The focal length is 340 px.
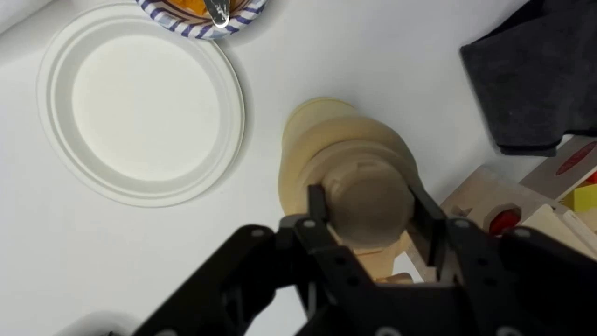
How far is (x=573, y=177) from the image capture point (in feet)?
1.206

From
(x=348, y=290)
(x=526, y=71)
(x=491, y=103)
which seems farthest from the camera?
(x=491, y=103)

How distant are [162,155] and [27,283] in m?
0.264

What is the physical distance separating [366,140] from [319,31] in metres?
0.235

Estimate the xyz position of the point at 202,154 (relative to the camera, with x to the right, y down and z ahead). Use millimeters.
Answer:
(-116, -18, 403)

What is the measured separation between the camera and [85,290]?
1.496ft

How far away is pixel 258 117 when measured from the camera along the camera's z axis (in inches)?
15.54

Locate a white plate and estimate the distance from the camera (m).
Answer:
(144, 107), 0.388 m

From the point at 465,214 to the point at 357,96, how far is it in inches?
7.03

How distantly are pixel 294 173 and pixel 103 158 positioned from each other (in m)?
0.310

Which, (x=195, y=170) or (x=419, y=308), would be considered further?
(x=195, y=170)

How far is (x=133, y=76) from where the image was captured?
14.89 inches

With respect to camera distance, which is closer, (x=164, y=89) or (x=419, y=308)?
(x=419, y=308)

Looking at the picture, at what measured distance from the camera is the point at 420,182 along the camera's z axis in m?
0.173

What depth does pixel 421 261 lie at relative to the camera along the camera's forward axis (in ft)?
1.260

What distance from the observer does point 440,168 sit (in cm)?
41.4

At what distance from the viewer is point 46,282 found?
0.452 metres

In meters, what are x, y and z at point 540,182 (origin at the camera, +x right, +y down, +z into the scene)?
(0.277, 0.015, 0.396)
